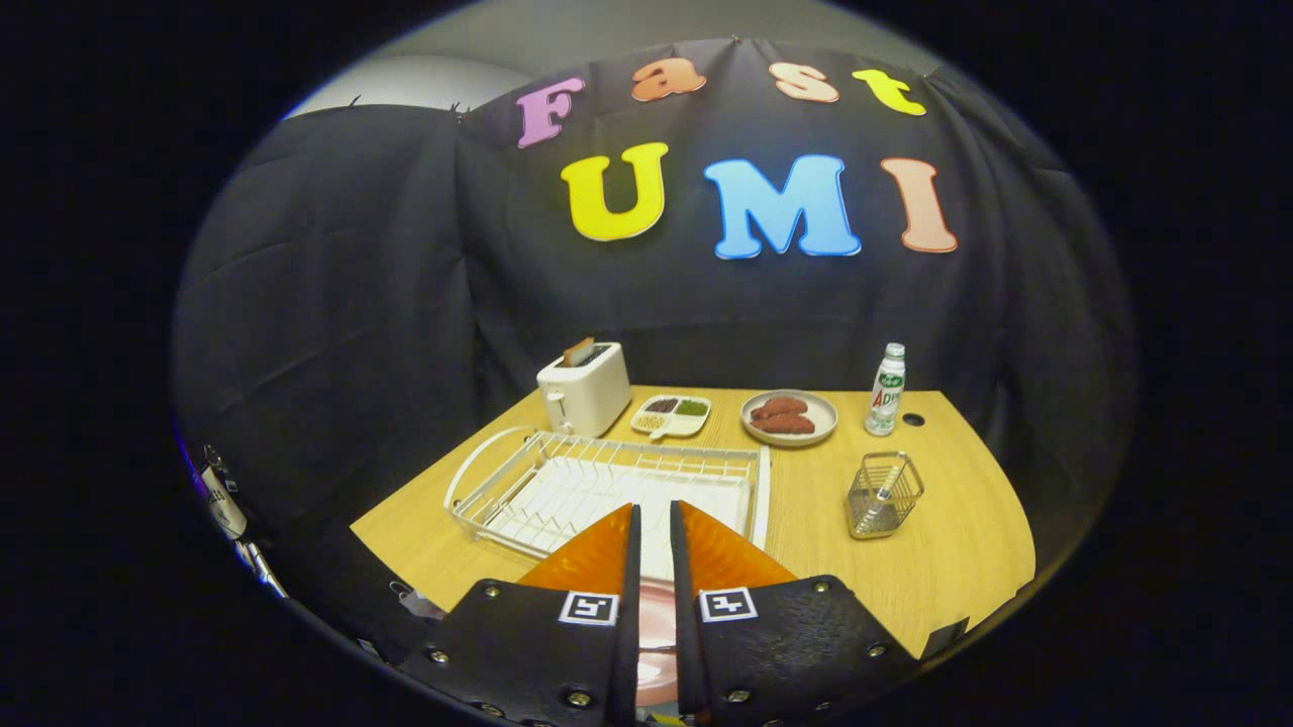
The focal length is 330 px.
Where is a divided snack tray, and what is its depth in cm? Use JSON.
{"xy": [671, 415], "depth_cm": 71.9}
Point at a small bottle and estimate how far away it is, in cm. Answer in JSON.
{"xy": [887, 391], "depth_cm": 49.1}
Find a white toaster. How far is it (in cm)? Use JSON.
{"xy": [584, 393], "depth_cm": 62.0}
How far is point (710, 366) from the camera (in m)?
0.857
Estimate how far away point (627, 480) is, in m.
0.514
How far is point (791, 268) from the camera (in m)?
0.707
